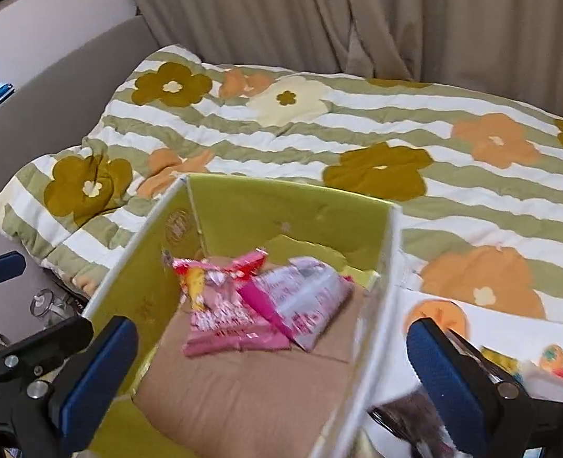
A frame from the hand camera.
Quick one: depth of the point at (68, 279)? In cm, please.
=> 71.3
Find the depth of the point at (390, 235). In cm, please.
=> 28.7
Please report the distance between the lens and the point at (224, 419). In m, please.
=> 0.271
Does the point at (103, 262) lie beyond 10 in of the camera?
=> Yes.
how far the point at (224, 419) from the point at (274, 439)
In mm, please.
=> 53
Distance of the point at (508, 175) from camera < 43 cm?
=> No.
